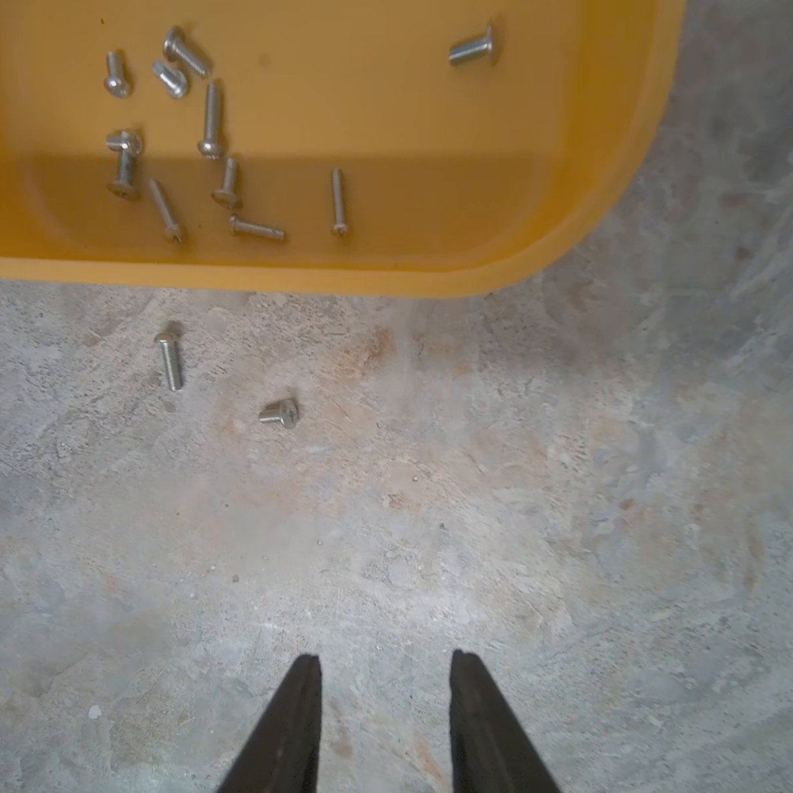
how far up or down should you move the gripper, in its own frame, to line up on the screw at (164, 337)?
0.031 m up.
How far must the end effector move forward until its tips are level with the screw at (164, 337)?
0.124 m.
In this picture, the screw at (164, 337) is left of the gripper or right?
Left.
